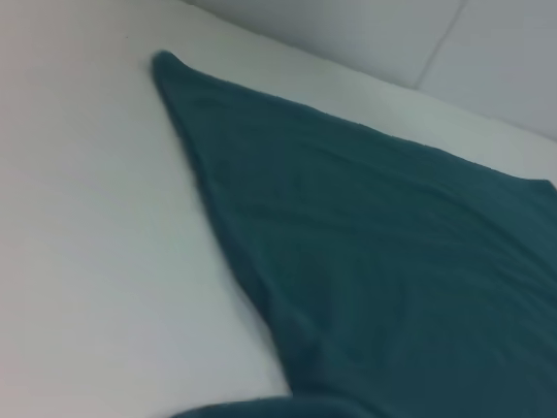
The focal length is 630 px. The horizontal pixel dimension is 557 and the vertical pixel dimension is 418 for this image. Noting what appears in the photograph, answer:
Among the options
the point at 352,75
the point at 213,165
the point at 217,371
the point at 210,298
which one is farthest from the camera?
the point at 352,75

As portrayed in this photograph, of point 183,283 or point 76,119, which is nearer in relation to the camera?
point 183,283

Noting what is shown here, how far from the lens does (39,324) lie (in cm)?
25.7

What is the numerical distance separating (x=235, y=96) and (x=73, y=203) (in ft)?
0.995

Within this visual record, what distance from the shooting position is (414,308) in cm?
40.2

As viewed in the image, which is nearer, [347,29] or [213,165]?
[213,165]

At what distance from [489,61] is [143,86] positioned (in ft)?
2.305

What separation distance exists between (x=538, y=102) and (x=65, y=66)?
2.903 ft

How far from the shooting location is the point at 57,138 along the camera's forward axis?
402 millimetres

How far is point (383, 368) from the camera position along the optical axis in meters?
0.327

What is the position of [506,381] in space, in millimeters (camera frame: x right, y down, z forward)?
(132, 100, 372)

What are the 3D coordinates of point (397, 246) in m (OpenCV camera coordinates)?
(0.089, 0.028, 0.477)

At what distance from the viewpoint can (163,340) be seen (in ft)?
0.920

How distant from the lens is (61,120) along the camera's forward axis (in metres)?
0.428

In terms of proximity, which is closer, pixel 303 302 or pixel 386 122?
pixel 303 302

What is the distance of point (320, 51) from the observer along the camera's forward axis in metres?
0.976

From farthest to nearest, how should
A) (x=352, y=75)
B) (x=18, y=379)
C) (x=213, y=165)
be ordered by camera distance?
(x=352, y=75)
(x=213, y=165)
(x=18, y=379)

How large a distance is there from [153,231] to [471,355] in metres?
0.203

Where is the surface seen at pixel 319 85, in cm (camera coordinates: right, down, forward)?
(5.2, -16.0, 81.9)

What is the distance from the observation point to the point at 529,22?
1.042 meters

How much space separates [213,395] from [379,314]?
5.65 inches

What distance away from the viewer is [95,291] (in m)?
0.290

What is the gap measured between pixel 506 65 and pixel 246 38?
468mm
